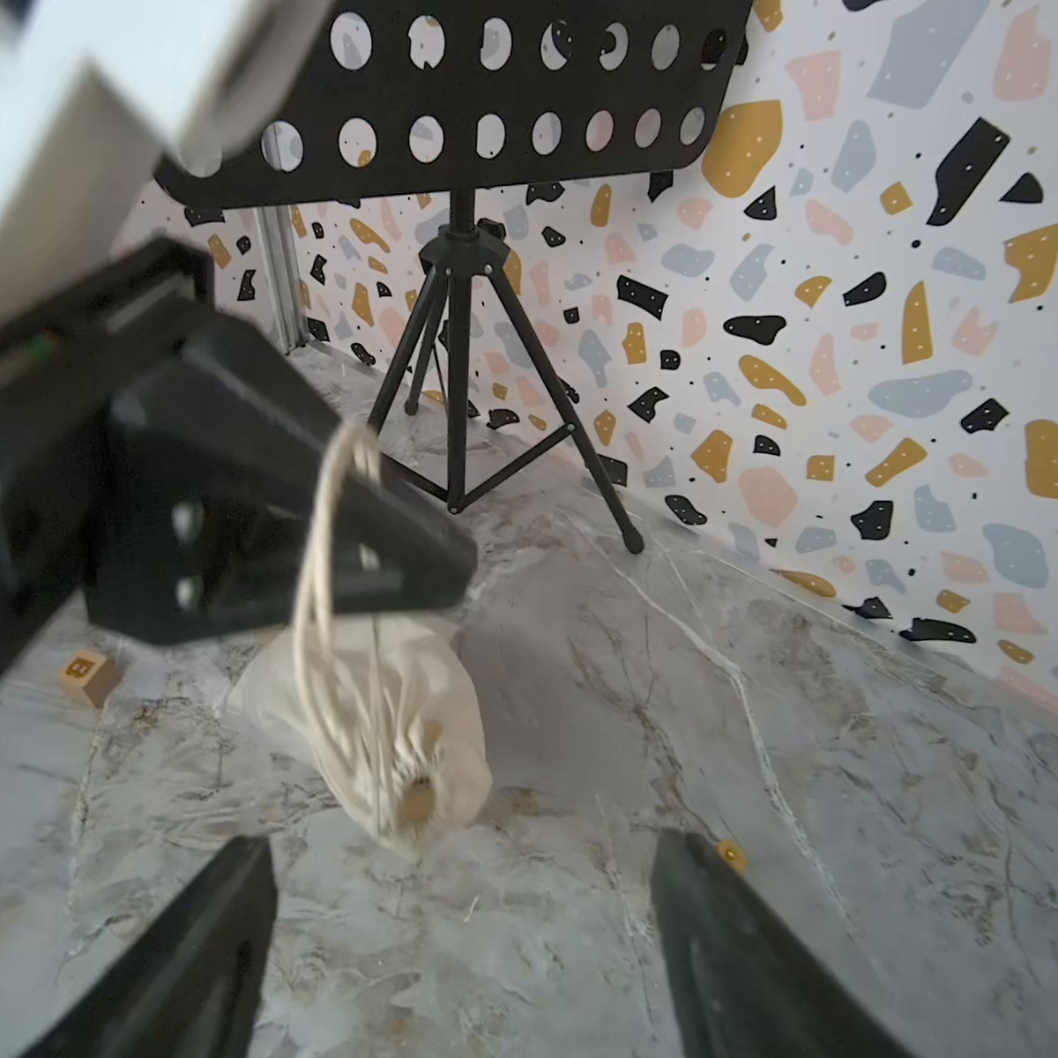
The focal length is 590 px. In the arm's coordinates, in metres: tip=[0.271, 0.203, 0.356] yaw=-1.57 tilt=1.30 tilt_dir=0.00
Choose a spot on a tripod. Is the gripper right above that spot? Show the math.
Tripod: at (466, 251)
Going straight down, the gripper lands: below the picture
Offset right in the picture ≈ -0.006 m
Offset up in the picture ≈ 0.412 m
Picture right, in the arm's axes = (cos(yaw), sin(yaw)) = (cos(-1.57), sin(-1.57)) = (0.001, -1.000)
Picture up, in the arm's axes = (-sin(yaw), cos(yaw)) = (1.000, 0.001)
Move = offset right * picture right + offset up * picture up = -0.006 * (0.001, -1.000) + 0.412 * (1.000, 0.001) = (0.412, 0.006) m
New position = tip + move = (0.271, 0.203) + (0.412, 0.006) = (0.683, 0.209) m
Distance to move = sqrt(0.412^2 + 0.006^2) = 0.412 m
Lined up (within 0.02 m)? 0.412 >= 0.02, so no
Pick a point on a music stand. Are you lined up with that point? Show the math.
Music stand: at (596, 60)
Going straight down, the gripper lands: below the picture
Offset right in the picture ≈ 0.073 m
Offset up in the picture ≈ 0.421 m
Picture right, in the arm's axes = (cos(yaw), sin(yaw)) = (cos(-1.57), sin(-1.57)) = (0.001, -1.000)
Picture up, in the arm's axes = (-sin(yaw), cos(yaw)) = (1.000, 0.001)
Move = offset right * picture right + offset up * picture up = 0.073 * (0.001, -1.000) + 0.421 * (1.000, 0.001) = (0.421, -0.073) m
New position = tip + move = (0.271, 0.203) + (0.421, -0.073) = (0.692, 0.130) m
Distance to move = sqrt(0.421^2 + (-0.073)^2) = 0.427 m
Lined up (within 0.02 m)? 0.427 >= 0.02, so no
